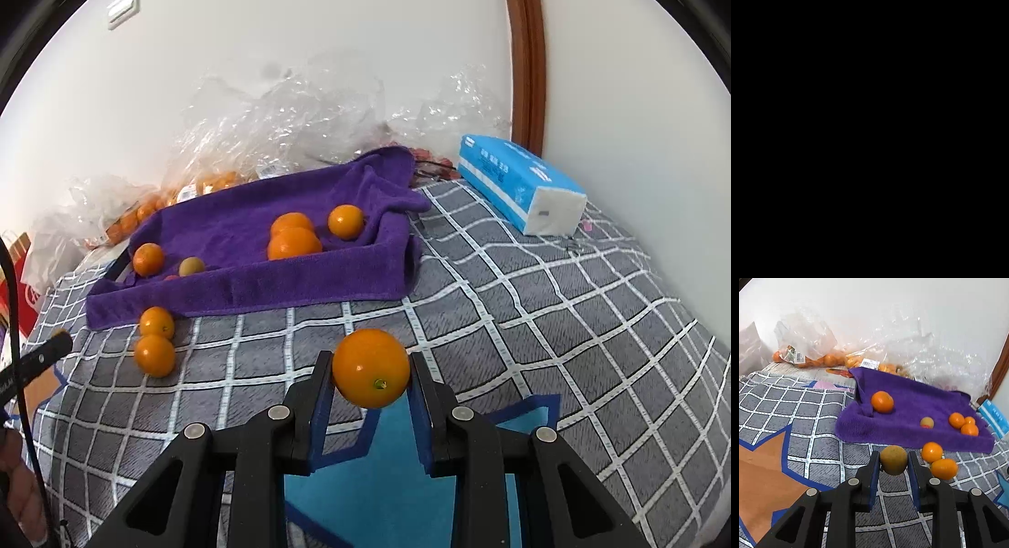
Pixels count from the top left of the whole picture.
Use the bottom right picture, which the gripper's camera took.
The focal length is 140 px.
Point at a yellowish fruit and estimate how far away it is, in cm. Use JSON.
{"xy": [893, 459], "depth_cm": 10.6}
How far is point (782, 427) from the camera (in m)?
0.148
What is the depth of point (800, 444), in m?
0.144
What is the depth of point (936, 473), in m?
0.175
